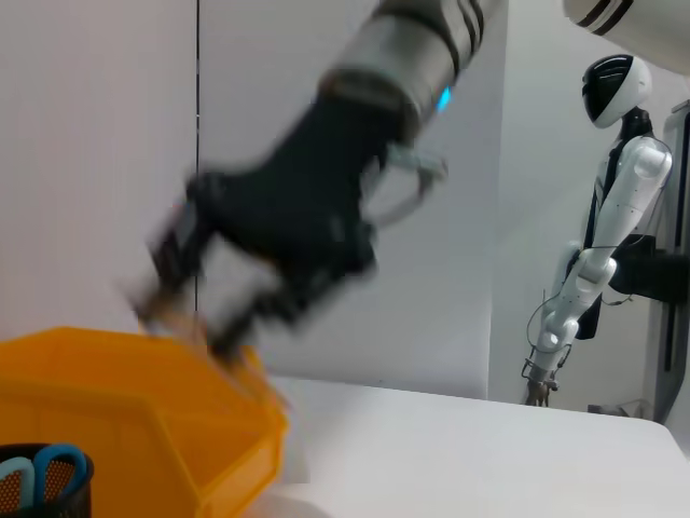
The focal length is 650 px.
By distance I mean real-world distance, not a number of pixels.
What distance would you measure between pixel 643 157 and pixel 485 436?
52.21 inches

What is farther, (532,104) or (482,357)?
(532,104)

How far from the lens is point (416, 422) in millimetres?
711

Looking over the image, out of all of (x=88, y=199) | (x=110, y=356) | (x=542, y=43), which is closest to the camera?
(x=110, y=356)

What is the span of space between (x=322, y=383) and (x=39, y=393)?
464 mm

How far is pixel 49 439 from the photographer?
16.62 inches

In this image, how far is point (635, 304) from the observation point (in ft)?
7.237

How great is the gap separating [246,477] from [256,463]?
0.017 m

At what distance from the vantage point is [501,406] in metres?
0.775

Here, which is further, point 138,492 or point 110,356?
point 110,356

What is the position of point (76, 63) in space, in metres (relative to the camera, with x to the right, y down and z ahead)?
(-0.257, -0.195, 0.651)

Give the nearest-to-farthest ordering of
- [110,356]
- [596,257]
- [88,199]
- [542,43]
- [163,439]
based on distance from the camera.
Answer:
[163,439] → [110,356] → [88,199] → [596,257] → [542,43]

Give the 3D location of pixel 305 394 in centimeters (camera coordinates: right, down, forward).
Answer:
(-3.9, 16.0, 79.5)

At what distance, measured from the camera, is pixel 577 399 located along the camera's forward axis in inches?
89.55

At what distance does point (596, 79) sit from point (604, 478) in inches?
61.83

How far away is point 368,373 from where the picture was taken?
864 mm

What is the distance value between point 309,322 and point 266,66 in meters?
0.340

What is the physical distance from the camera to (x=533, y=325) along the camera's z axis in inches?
78.16

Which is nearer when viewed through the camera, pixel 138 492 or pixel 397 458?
pixel 138 492

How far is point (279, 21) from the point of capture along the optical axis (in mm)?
848

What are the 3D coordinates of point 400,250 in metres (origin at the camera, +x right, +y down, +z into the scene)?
(0.080, -0.014, 0.839)

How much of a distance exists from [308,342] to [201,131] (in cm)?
32.0

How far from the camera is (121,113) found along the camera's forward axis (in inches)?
28.59
